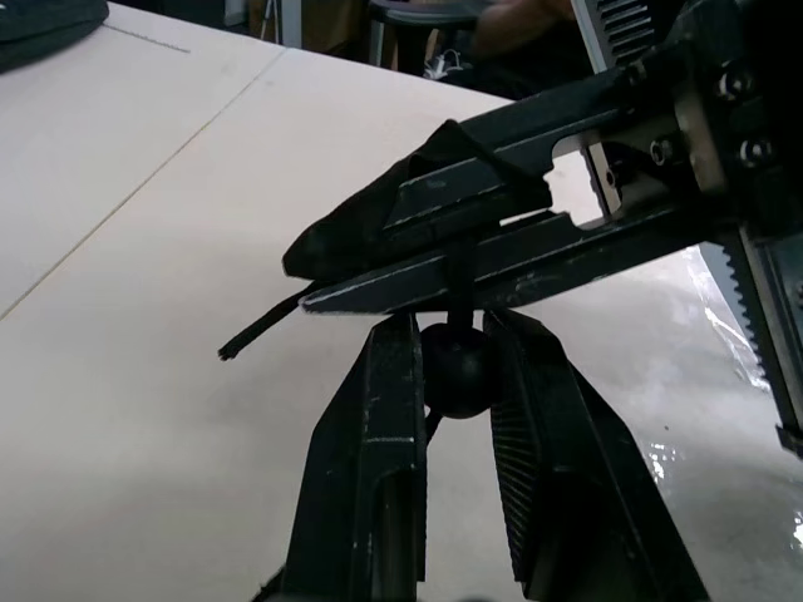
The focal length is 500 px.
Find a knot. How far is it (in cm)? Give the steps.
Pixel: (456, 369)
Edges: (459, 327), (464, 417)
Size in pixels = sqrt((464 - 459)^2 + (417 - 327)^2) = 90 px
Physical size ≈ 1.6 cm
Depth = focal length * physical size / size in pixels = 500 * 1.6 / 90 = 8.9 cm
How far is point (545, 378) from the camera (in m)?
0.072
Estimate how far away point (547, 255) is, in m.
0.086
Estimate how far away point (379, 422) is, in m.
0.065
